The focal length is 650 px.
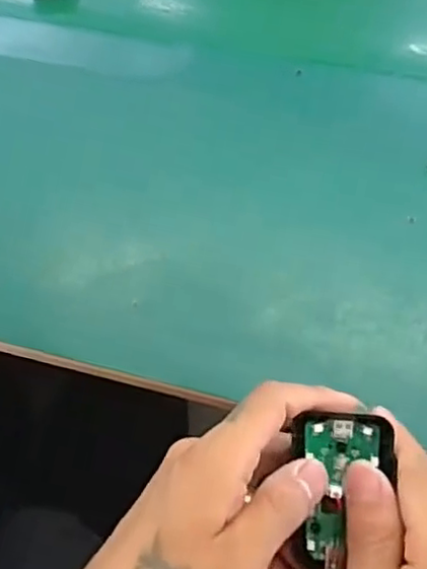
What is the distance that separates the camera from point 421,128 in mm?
522

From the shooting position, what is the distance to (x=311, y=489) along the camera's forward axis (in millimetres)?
286

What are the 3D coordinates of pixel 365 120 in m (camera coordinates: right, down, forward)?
(0.125, -0.138, 0.545)

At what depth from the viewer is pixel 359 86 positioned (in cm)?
54.2

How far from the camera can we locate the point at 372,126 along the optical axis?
542 millimetres

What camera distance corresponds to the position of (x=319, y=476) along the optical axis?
29.0 centimetres

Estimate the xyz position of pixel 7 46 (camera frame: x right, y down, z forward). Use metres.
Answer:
(-0.187, -0.217, 0.571)

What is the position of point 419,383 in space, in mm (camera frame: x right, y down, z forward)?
(132, 63, 434)

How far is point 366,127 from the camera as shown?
54.5 cm

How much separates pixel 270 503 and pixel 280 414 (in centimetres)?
3.6

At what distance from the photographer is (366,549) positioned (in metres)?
0.27

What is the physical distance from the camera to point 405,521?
272mm

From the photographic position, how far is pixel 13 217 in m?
0.65
